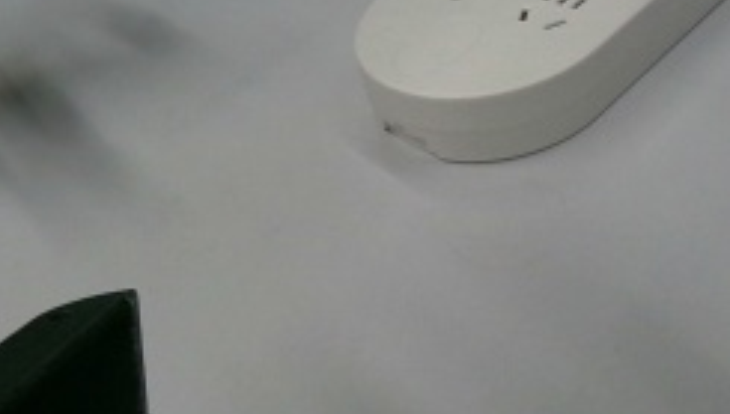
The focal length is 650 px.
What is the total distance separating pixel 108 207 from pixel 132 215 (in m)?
0.016

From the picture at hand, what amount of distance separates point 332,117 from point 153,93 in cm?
10.8

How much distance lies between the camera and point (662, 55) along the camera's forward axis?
24.0 centimetres

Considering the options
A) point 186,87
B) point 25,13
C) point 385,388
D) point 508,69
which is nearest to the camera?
point 385,388

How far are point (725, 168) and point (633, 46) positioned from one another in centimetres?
5.3

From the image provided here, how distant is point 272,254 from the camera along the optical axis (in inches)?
9.09

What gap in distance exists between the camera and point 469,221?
216 millimetres

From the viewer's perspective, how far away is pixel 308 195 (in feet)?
0.812

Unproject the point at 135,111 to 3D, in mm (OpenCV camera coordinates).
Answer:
(-111, -46, 323)

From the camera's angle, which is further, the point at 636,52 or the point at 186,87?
the point at 186,87

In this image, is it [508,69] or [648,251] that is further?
[508,69]

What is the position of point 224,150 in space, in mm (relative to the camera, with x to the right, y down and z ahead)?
(-59, -24, 281)

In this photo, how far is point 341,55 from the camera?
30.6 cm

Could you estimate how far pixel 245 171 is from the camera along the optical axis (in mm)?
267

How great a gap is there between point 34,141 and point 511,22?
241 mm

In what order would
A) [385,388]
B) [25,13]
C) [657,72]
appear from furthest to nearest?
[25,13]
[657,72]
[385,388]

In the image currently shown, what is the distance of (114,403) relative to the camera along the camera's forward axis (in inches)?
3.24

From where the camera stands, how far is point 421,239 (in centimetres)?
21.7

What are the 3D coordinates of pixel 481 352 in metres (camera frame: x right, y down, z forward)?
(0.033, 0.042, 0.182)

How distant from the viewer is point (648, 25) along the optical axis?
224 millimetres

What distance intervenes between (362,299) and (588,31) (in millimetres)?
116

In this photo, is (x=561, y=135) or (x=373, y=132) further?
(x=373, y=132)

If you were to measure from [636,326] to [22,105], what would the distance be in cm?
33.2
